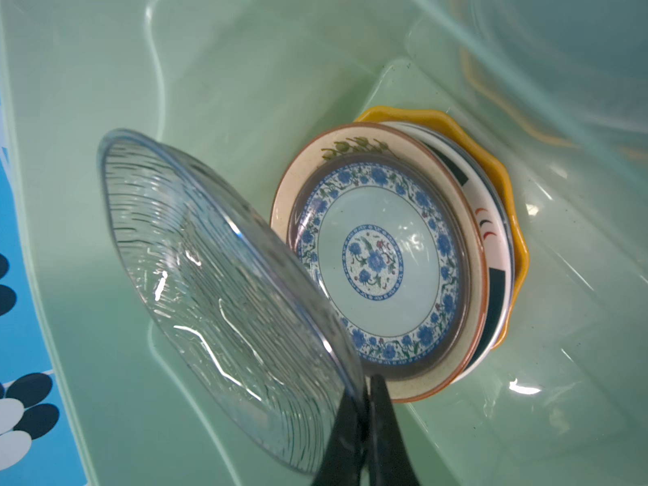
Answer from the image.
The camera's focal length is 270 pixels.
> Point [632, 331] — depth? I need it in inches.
5.3 in
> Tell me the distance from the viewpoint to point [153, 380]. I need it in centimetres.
17.7 cm
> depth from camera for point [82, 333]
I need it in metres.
0.176 m
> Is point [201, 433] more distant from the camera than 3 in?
yes
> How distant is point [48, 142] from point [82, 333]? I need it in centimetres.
10.0 cm
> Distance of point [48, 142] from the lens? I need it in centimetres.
14.7 cm
